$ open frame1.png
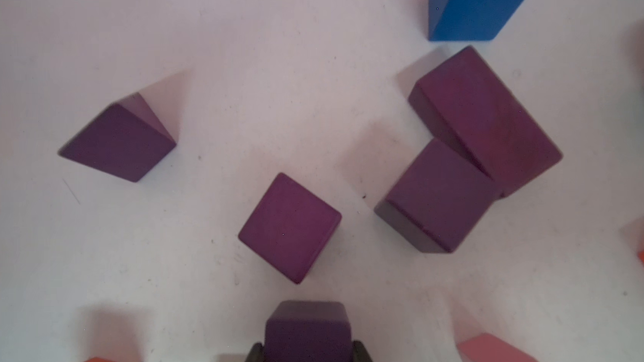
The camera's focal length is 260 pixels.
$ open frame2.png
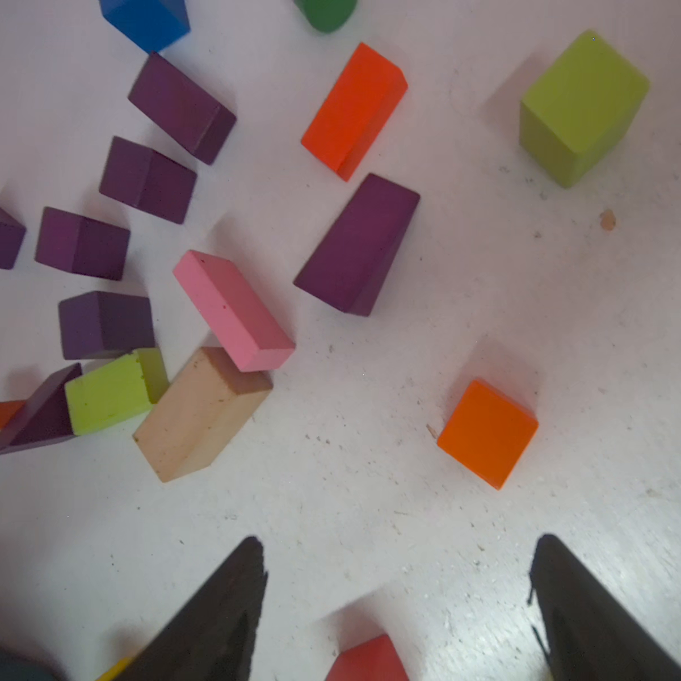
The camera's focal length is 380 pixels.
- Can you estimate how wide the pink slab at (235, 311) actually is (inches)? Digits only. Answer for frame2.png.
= 1.1
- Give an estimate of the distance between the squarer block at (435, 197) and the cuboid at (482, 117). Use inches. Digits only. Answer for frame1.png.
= 1.8
